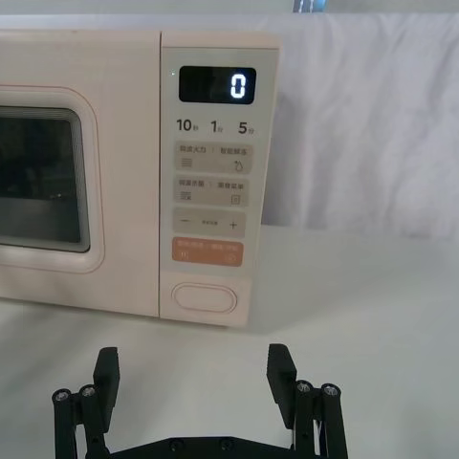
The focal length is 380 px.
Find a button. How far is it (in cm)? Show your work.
Location: (206, 298)
Opposite edges: (172, 295), (237, 300)
Span in the image = sqrt((237 - 172)**2 + (300 - 295)**2) = 65 px
Actual span ~ 5.7 cm
Depth = focal length * actual span / span in the image = 380 * 5.7 / 65 = 33.3 cm
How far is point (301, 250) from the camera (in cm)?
51.0
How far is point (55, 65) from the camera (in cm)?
26.9
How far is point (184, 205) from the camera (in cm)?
29.8
